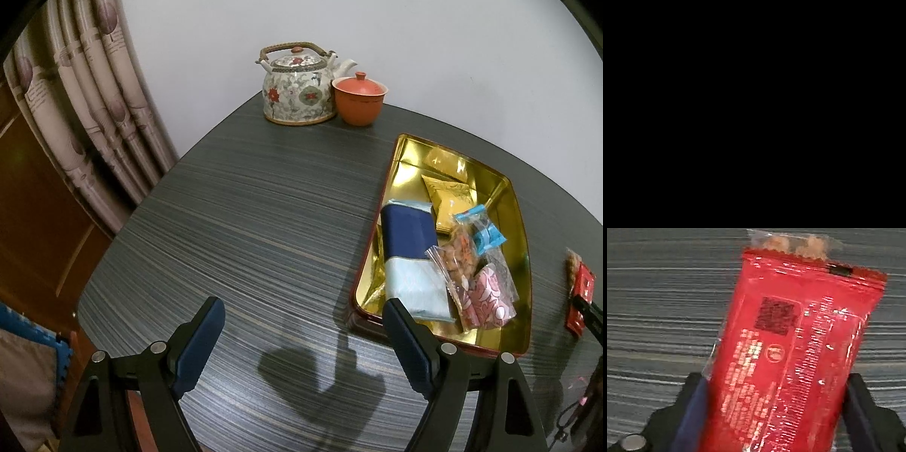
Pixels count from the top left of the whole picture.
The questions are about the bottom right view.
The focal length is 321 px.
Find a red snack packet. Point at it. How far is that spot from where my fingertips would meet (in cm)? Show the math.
Where the fingertips would meet: pixel (773, 383), depth ~ 12.9 cm
Red snack packet: pixel (791, 377), depth ~ 10.9 cm
Ahead = object depth - fingertip depth = 10.9 - 12.9 = -2.0 cm
Right of the fingertips ~ 0.6 cm
Down from the fingertips ~ -0.8 cm
Straight-line distance = sqrt(ahead**2 + right**2 + down**2) = sqrt((-2.0)**2 + 0.6**2 + (-0.8)**2) = 2.2 cm
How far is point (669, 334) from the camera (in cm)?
15.2
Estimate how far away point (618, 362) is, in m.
0.142
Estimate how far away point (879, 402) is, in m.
0.131
